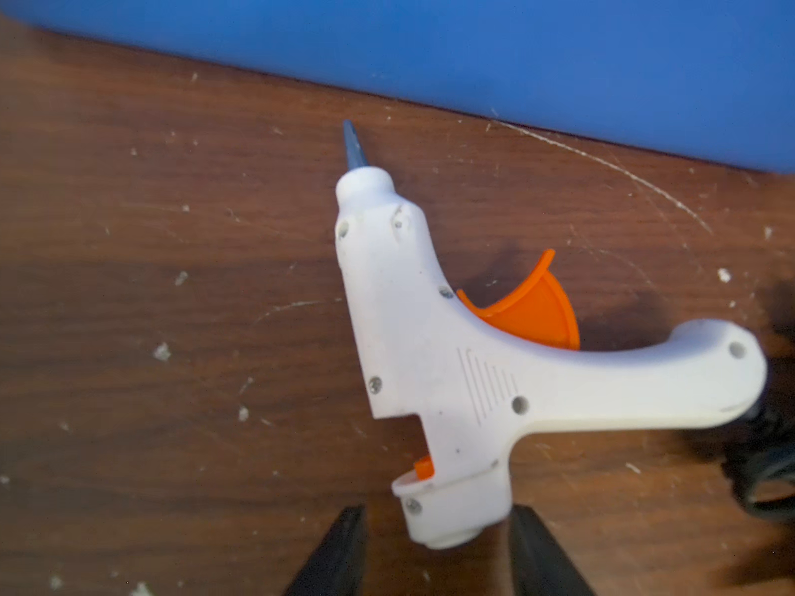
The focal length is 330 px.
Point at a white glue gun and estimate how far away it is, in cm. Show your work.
Pixel: (488, 383)
Edges: (409, 532), (548, 267)
Size in pixels = sqrt((548 - 409)^2 + (532 - 267)^2) = 299 px
Actual size ≈ 7.8 cm
Depth = focal length * actual size / size in pixels = 330 * 7.8 / 299 = 8.6 cm
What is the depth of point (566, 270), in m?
0.121
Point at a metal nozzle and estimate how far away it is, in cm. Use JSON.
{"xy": [353, 145], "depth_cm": 11.9}
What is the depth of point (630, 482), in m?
0.108
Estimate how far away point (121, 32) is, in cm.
11.4
